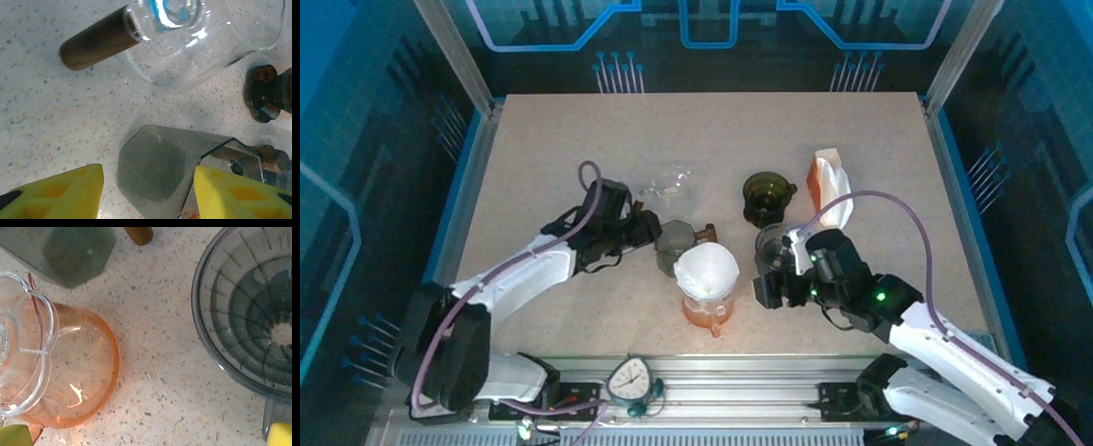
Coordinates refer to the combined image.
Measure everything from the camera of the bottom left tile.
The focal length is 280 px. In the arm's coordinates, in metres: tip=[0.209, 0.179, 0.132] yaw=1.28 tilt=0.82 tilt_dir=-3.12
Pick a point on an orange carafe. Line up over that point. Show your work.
Orange carafe: pixel (82, 375)
Spot straight below the gripper: (200, 429)
Gap right in the image ≈ -0.099 m
Gap up in the image ≈ 0.046 m
Image right, in the arm's axes = (cos(yaw), sin(yaw)) = (cos(1.28), sin(1.28)) = (0.287, 0.958)
Image up, in the arm's axes = (-sin(yaw), cos(yaw)) = (-0.958, 0.287)
Move = gap right × image right + gap up × image up = -0.099 × (0.287, 0.958) + 0.046 × (-0.958, 0.287) = (-0.072, -0.082) m
Target = tip + move = (0.209, 0.179) + (-0.072, -0.082) = (0.137, 0.097) m
Distance to move = √((-0.072)² + (-0.082)²) = 0.109 m
Lined up before the move (within 0.02 m)? 0.109 ≥ 0.02, so no
